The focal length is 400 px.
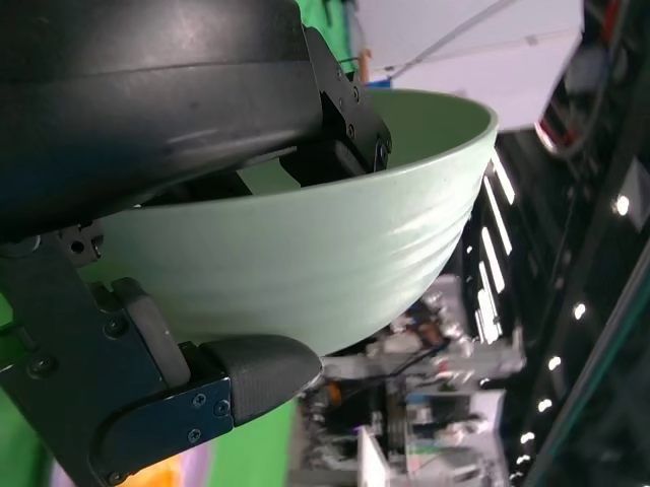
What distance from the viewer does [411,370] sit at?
106.61 inches

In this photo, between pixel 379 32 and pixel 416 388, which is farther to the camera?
pixel 416 388

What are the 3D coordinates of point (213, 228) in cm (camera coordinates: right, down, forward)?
(-2.2, -0.3, 7.5)

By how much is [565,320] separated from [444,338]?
8.982ft

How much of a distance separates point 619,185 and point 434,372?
254.0 centimetres

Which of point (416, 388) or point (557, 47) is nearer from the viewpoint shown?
point (557, 47)

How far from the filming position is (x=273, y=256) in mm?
82

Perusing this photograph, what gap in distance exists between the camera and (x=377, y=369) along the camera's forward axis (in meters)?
2.718

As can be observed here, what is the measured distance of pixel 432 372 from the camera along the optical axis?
2.691 meters

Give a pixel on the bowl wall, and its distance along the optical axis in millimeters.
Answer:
[306,255], 83 millimeters

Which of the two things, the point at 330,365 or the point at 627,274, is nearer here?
the point at 330,365

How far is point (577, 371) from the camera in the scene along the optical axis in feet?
14.655

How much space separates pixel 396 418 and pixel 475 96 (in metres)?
2.487

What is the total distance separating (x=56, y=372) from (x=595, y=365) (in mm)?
4934

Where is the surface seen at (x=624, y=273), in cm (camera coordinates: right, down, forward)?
(268.3, 26.5, 361.3)

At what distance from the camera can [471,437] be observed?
11.275 ft

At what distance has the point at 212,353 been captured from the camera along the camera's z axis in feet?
0.266

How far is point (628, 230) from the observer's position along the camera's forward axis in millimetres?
3505
